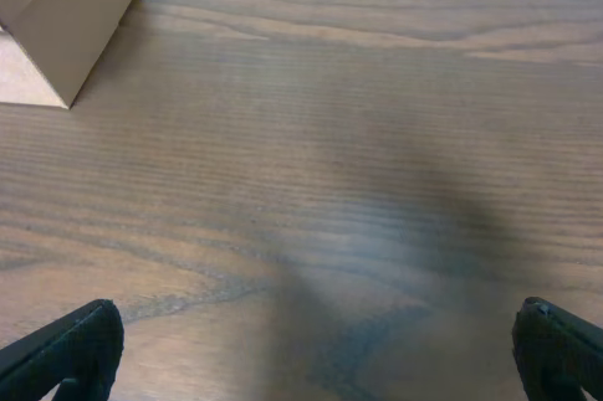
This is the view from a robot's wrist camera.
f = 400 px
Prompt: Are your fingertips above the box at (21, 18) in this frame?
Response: no

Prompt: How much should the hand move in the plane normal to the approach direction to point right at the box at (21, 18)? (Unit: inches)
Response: left: 6.2in and up: 2.5in

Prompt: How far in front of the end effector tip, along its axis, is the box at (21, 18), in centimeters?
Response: about 15.7cm

